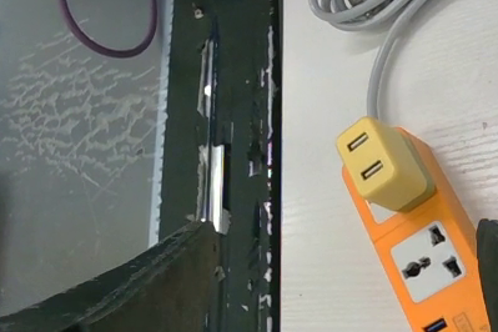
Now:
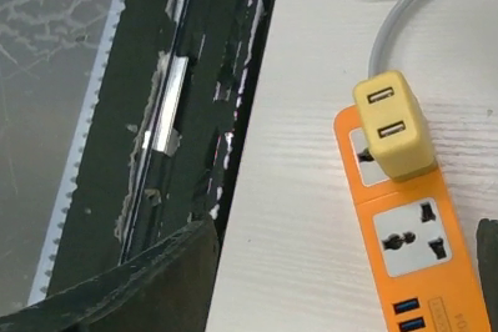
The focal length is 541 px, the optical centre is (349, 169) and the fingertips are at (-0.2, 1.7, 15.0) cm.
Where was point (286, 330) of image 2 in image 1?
out of view
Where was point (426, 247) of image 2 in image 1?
[442, 268]
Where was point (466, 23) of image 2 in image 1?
[447, 47]
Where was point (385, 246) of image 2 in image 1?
[406, 275]
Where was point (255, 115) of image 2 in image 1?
[284, 181]
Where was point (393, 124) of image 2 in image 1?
[372, 165]
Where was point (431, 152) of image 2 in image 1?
[424, 179]
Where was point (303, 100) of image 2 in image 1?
[320, 156]
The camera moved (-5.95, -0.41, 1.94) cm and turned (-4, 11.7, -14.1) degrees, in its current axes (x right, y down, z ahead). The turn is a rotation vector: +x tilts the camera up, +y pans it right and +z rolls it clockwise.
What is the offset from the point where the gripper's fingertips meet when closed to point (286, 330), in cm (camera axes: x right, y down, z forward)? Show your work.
In image 1: out of view, so can't triangulate
Depth ≈ 30.8 cm
Right of the camera = (x − centre x) × depth / focal length = (286 − 349) × 30.8 / 541 = -3.6 cm
Down from the camera = (y − centre y) × depth / focal length = (330 − 169) × 30.8 / 541 = 9.2 cm
From the fingertips = (right, down, depth) − fingertips = (-3.6, 9.2, 30.8) − (-0.2, 1.7, 15.0) = (-3.4, 7.5, 15.8) cm
Between the fingers? no
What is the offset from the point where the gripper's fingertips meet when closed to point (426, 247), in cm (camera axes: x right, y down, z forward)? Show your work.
In image 1: (442, 268)
Lens distortion: small
Without the rotation = (442, 268) rotated by (4, -11.7, 14.1) degrees = (310, 235)
Parallax in x = 310 − 426 = -116 px
Pixels from centre = 310 − 349 = -39 px
Depth = (focal length × move right − pixels from centre × move ahead) / parallax = (541 × (-5.95) − (-39) × 1.94) / (-116) = (-3218.95 − (-75.66)) / (-116) = -3143.29 / (-116) = 27.1 cm
Right of the camera = (x − centre x) × depth / focal length = (426 − 349) × 27.1 / 541 = 3.9 cm
Down from the camera = (y − centre y) × depth / focal length = (247 − 169) × 27.1 / 541 = 3.9 cm
From the fingertips = (right, down, depth) − fingertips = (3.9, 3.9, 27.1) − (-0.2, 1.7, 15.0) = (4.1, 2.2, 12.1) cm
Between the fingers? no
